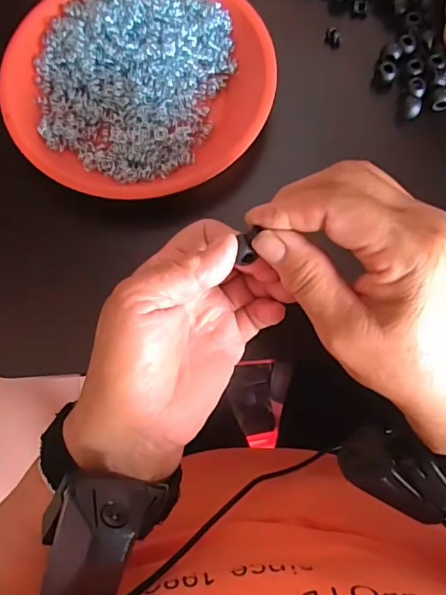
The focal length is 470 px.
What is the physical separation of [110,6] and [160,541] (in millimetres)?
371

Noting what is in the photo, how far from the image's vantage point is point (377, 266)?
0.647 feet

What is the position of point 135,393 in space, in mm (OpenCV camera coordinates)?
(-40, 44, 214)

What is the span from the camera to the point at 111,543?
17.4cm

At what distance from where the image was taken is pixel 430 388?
0.708 ft

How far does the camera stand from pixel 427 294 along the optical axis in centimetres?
19.4

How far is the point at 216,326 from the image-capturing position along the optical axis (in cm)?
26.4

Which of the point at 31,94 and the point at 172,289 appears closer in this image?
the point at 172,289

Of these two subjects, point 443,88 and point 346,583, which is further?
point 443,88

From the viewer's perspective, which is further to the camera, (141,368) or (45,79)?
(45,79)

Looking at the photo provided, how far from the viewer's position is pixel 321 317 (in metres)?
0.214

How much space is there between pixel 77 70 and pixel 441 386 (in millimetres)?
321

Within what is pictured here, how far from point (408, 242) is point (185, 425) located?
0.433 ft

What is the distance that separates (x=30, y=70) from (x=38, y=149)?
69 mm

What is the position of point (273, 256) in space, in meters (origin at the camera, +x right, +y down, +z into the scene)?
(0.023, -0.019, 0.221)

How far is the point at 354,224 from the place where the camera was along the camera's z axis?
19.8cm

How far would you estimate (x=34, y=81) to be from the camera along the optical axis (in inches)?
13.75

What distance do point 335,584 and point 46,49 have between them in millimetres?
388

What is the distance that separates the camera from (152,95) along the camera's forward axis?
0.347 meters

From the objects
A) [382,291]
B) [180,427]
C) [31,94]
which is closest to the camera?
[382,291]

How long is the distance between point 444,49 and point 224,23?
165mm

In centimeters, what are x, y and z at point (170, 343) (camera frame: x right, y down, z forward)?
(-2.5, 2.1, 22.0)

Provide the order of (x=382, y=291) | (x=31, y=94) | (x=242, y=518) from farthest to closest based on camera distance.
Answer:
1. (x=31, y=94)
2. (x=242, y=518)
3. (x=382, y=291)
